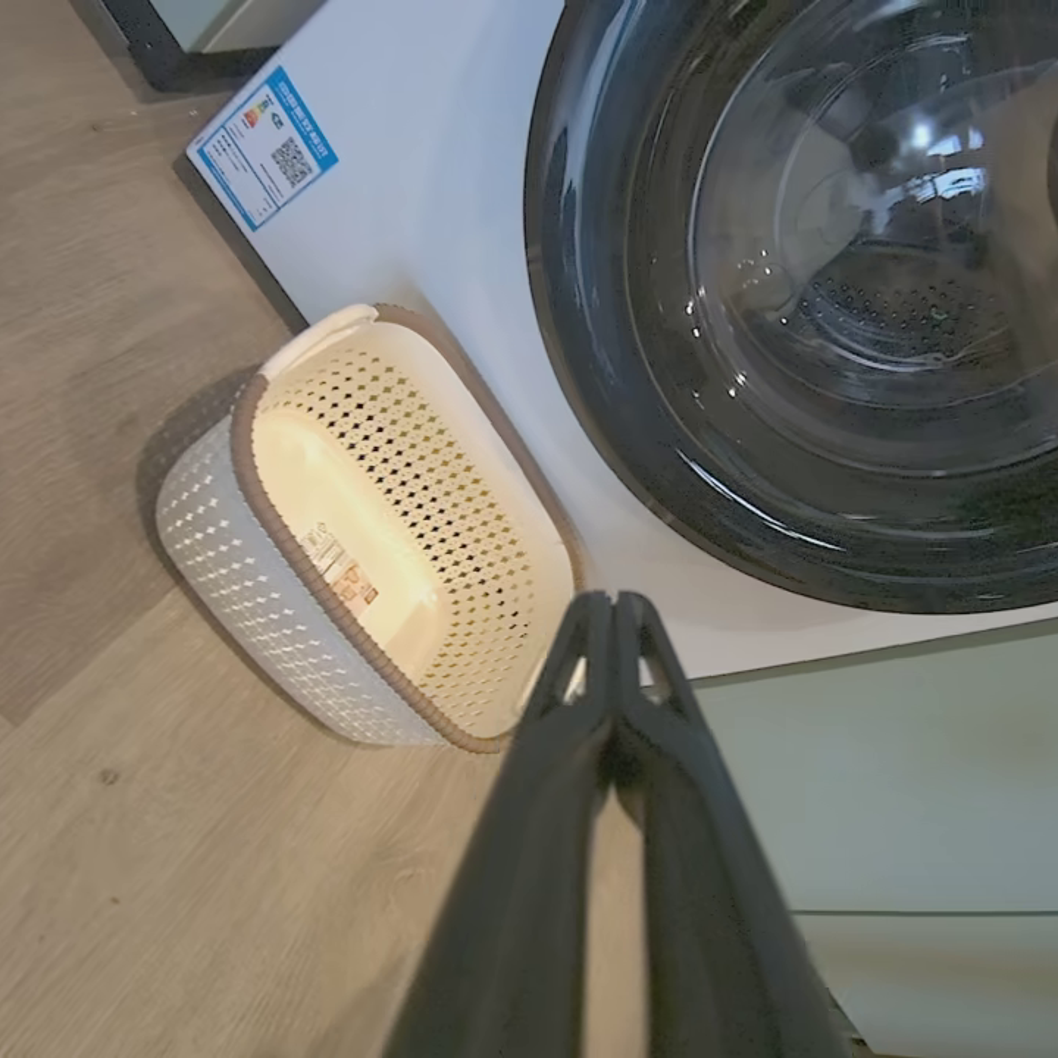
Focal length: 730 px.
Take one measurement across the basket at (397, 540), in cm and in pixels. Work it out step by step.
Physical span ≈ 24.7 cm
Edge pixels: (266, 672), (509, 429)
Span in the image = sqrt((509 - 266)^2 + (672 - 429)^2) = 344 px
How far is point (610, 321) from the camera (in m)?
0.463
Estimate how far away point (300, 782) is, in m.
0.504
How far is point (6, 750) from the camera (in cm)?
37.3
